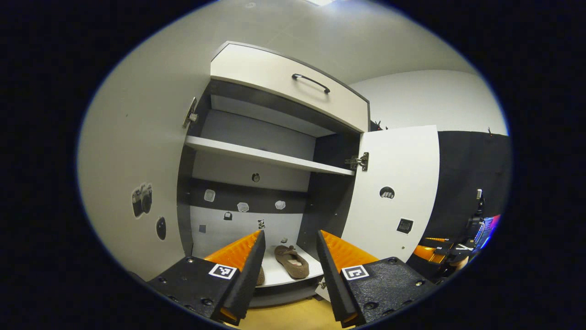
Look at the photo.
What's the camera's distance to the shoe cabinet at (293, 87) (centimetres)? Round it.
Answer: 35 cm
Can you measure the shoe cabinet at (293, 87) to the spot at pixel (249, 222) (centimetres)? Round it.
Answer: 60 cm
Is the spot at pixel (334, 240) or is the spot at pixel (218, 230) the farther one from the camera?
Answer: the spot at pixel (218, 230)
whether the spot at pixel (350, 107) is farther from the viewer than the spot at pixel (292, 126)
Yes or no?
Answer: no
